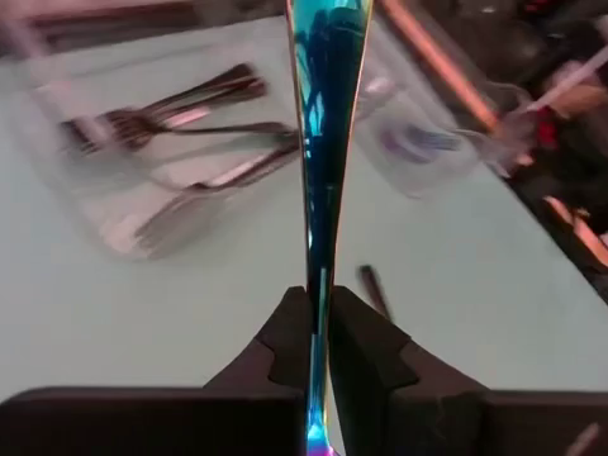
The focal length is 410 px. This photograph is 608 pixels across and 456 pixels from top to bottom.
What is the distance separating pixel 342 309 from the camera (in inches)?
3.52

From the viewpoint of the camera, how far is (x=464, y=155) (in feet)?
1.827

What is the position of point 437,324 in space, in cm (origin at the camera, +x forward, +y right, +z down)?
(38.2, 12.1, 8.9)

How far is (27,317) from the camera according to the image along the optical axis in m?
0.209

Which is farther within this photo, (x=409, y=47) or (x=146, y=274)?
(x=409, y=47)

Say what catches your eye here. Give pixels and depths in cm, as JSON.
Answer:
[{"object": "iridescent blue-teal utensil", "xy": [323, 152], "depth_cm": 8.7}, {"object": "narrow shaft", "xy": [314, 294], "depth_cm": 9.6}]

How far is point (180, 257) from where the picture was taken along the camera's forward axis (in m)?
0.274

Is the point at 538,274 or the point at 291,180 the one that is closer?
the point at 291,180

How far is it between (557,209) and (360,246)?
0.392 m

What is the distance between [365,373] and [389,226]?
0.351m

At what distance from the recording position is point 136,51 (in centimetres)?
33.2

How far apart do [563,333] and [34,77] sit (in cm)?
57.8

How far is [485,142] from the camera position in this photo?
594 millimetres

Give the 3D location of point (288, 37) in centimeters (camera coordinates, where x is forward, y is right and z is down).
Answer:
(46.3, -1.9, -21.5)

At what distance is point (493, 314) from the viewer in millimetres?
434

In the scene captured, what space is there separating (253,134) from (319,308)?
292 mm

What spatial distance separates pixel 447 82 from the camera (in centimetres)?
61.7

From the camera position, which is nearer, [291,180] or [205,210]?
[205,210]
